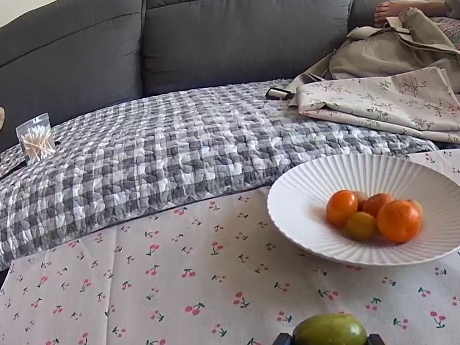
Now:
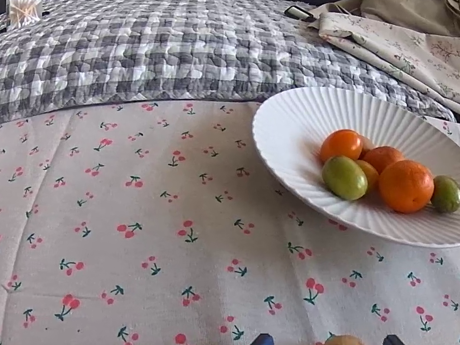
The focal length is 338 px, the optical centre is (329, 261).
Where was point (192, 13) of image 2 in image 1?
[189, 121]
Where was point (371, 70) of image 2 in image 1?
[352, 129]
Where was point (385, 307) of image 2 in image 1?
[403, 318]
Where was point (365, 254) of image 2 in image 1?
[380, 283]
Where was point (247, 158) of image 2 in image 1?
[271, 235]
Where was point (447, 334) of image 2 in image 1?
[459, 326]
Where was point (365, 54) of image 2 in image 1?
[342, 117]
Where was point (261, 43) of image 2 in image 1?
[254, 134]
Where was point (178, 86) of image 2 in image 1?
[199, 189]
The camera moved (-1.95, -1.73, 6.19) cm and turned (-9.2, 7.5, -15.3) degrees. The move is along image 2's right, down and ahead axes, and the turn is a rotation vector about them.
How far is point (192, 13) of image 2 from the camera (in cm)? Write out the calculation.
Match in image 1: (189, 121)
Lens distortion: too large to triangulate
Depth: about 32.6 cm
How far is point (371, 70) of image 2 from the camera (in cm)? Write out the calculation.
Match in image 1: (352, 129)
Lens distortion: too large to triangulate
Depth: about 37.9 cm
